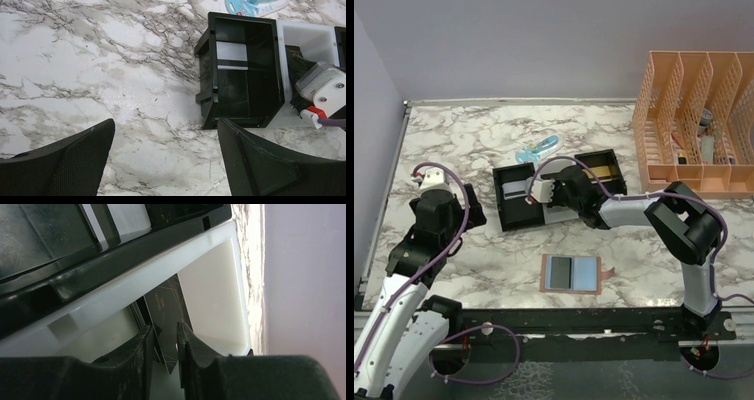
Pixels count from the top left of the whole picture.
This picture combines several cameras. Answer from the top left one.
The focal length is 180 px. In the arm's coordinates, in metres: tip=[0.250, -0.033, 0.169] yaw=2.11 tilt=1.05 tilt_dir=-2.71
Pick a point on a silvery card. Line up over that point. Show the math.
Silvery card: pixel (232, 57)
Spot straight below the gripper: (151, 126)
Error right in the image ≈ 0.151 m
Error up in the image ≈ 0.132 m
Image right, in the arm's axes = (cos(yaw), sin(yaw)) = (cos(2.11), sin(2.11)) = (-0.513, 0.858)
Image up, in the arm's axes = (-sin(yaw), cos(yaw)) = (-0.858, -0.513)
Move = error right · image right + error up · image up = 0.151 · (-0.513, 0.858) + 0.132 · (-0.858, -0.513) = (-0.191, 0.062) m
New position = tip + move = (0.250, -0.033) + (-0.191, 0.062) = (0.059, 0.029) m
Length of the move = √((-0.191)² + 0.062²) = 0.201 m
Lined up before moving (within 0.02 m)? 0.201 ≥ 0.02, so no
